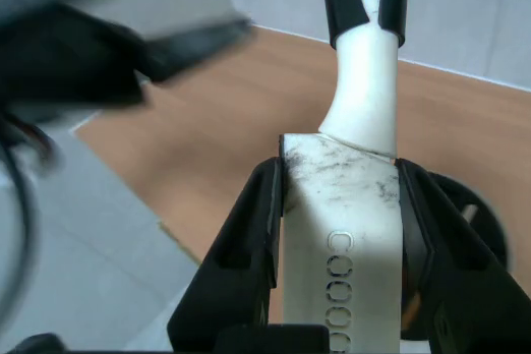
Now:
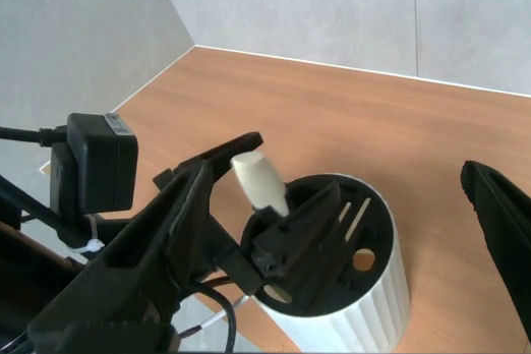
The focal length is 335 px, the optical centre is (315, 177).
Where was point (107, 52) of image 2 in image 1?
[155, 19]
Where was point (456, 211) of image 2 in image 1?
out of view
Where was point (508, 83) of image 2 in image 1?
out of view
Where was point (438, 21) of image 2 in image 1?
[528, 15]
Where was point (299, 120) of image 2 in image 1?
hidden
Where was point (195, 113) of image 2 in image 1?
[239, 91]
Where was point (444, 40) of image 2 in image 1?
[529, 36]
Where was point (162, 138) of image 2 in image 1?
[203, 114]
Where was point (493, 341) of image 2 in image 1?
out of view
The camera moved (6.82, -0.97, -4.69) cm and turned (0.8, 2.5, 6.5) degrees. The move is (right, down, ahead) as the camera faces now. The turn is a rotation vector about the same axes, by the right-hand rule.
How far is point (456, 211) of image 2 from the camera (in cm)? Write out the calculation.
Same point in image 1: out of view, so can't triangulate
Depth ≈ 52.8 cm
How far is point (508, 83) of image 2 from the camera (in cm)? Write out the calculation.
Same point in image 1: out of view, so can't triangulate
Depth ≈ 62.2 cm
